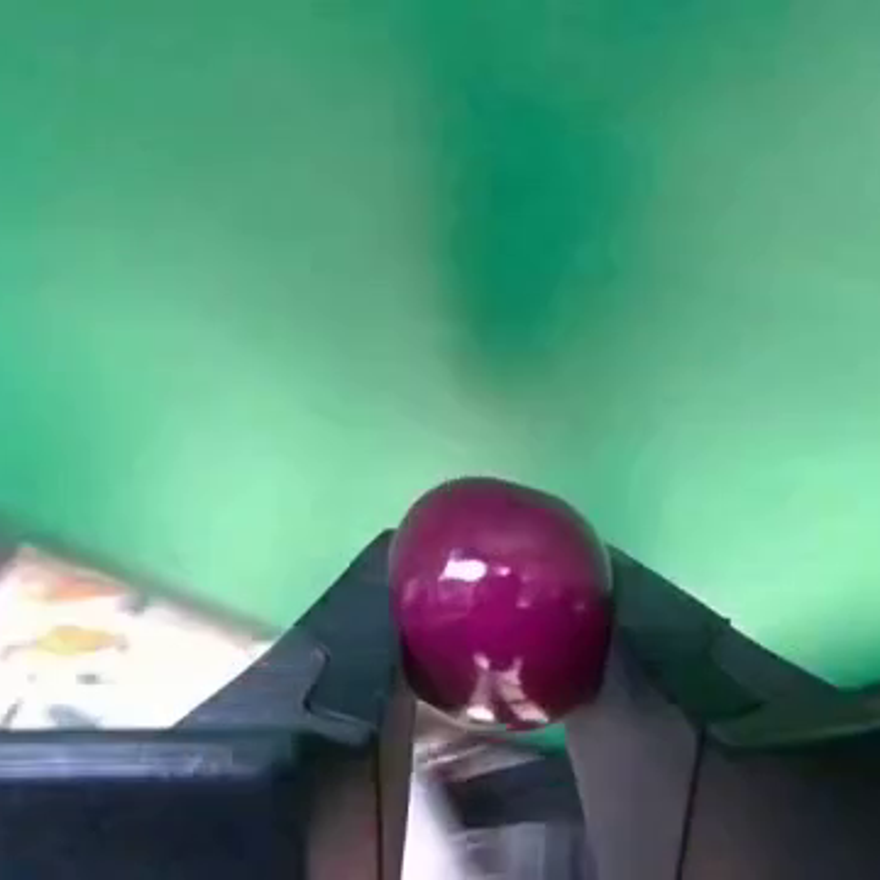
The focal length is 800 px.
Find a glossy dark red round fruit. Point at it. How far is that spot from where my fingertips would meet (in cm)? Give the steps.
Where the fingertips would meet: pixel (504, 576), depth: about 10.9 cm
Glossy dark red round fruit: pixel (499, 614), depth: about 7.8 cm
Ahead = object depth - fingertip depth = 7.8 - 10.9 = -3.1 cm
Right of the fingertips: about -0.3 cm
Down from the fingertips: about -0.1 cm
Total distance = sqrt(ahead^2 + right^2 + down^2) = sqrt((-3.1)^2 + (-0.3)^2 + (-0.1)^2) = 3.1 cm
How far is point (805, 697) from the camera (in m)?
0.063
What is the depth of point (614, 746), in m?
0.078
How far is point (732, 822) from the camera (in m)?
0.056
